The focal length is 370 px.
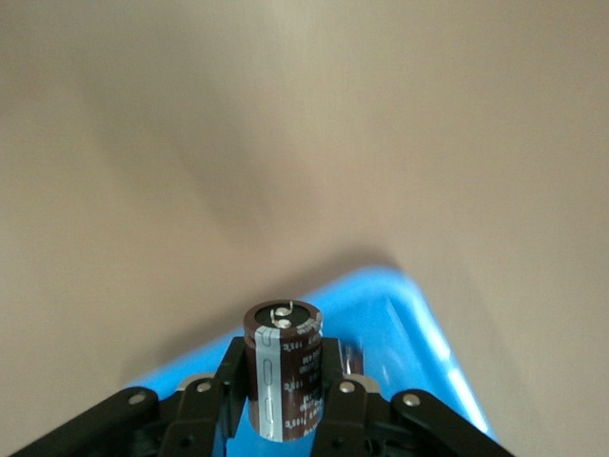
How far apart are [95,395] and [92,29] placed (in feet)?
1.000

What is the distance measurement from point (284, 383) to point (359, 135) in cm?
20.0

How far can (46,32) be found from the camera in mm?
286

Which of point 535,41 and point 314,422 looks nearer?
point 314,422

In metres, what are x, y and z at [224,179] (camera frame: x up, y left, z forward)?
(0.042, 0.066, 0.290)

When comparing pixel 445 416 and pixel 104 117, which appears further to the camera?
pixel 104 117

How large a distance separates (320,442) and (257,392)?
0.056m

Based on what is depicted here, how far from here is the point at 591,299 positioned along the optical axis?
0.919 feet

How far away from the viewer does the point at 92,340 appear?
0.316 metres

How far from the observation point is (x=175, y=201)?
0.295 meters

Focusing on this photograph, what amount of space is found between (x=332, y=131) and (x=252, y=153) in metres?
0.064

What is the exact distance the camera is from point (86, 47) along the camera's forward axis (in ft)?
0.935

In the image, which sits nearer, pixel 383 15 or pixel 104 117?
pixel 383 15

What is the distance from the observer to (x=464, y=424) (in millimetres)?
99

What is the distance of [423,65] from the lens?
268 millimetres

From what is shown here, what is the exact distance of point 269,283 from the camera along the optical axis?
0.298m

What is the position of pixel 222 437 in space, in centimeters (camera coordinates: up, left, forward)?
(-5.8, 2.4, 10.4)

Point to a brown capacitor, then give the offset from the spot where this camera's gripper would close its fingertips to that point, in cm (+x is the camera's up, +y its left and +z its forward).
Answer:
(283, 367), offset (1.5, -0.2, -3.6)
